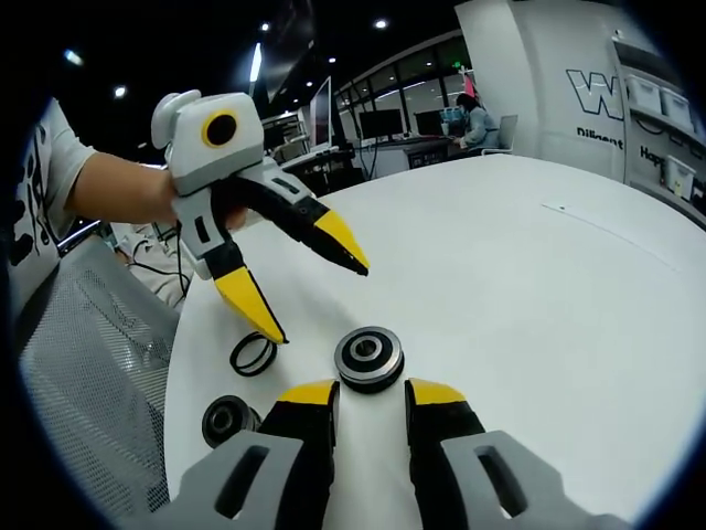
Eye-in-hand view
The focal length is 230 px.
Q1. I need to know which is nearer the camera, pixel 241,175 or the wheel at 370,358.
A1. wheel at 370,358

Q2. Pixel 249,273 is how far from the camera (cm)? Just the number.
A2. 12.1

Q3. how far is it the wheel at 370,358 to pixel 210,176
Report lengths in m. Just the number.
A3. 0.166

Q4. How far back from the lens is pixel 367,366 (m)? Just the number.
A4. 0.128

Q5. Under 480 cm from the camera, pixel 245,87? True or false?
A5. true

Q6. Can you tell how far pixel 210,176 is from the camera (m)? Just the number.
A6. 0.132

